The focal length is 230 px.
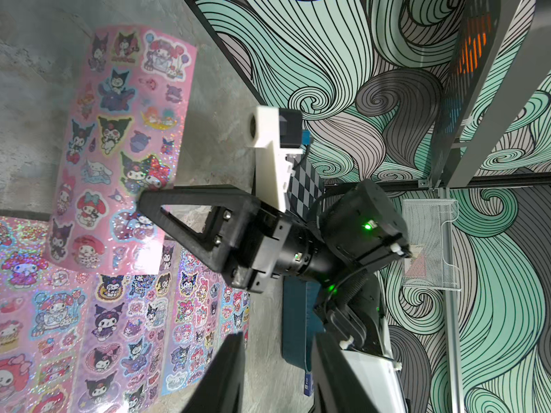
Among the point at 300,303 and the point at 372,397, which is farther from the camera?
the point at 300,303

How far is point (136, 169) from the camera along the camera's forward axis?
0.558 feet

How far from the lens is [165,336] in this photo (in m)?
0.278

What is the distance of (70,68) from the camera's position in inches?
8.26

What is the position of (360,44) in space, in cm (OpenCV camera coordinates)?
(14.9, -26.7, 40.9)

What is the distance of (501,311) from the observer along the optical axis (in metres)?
0.672

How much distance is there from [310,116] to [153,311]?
0.521 meters

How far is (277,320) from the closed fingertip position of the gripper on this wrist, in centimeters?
48.9

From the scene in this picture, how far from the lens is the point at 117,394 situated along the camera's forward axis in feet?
0.755

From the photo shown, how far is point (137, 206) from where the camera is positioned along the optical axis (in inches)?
6.81

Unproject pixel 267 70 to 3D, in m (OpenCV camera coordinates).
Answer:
(-0.017, -0.260, 0.478)

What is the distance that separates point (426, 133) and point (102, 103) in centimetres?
69.4

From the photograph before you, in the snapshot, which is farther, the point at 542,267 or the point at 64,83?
the point at 542,267

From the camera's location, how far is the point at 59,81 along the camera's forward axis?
202 millimetres

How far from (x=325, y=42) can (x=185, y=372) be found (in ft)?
1.740

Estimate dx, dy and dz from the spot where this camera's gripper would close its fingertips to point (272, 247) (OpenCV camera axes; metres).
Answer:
(-0.004, -0.019, 0.098)

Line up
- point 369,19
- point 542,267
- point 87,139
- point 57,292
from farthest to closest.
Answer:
point 542,267 > point 369,19 > point 57,292 > point 87,139

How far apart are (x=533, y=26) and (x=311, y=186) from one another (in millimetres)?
485

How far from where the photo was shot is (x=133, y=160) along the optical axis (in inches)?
6.63

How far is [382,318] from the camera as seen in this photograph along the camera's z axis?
255 mm

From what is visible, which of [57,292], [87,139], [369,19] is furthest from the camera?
[369,19]

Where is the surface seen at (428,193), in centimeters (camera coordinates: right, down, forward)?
(55.5, -4.4, 83.1)

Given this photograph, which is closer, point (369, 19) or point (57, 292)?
point (57, 292)

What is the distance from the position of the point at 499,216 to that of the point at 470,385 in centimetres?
49.2

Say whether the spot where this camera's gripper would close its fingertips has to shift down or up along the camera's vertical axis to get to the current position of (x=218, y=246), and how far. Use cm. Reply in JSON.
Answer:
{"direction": "up", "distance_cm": 2.0}

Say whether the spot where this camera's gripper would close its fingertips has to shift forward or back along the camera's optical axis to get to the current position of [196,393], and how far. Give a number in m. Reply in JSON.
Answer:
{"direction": "back", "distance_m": 0.031}

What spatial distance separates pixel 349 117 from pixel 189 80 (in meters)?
0.494
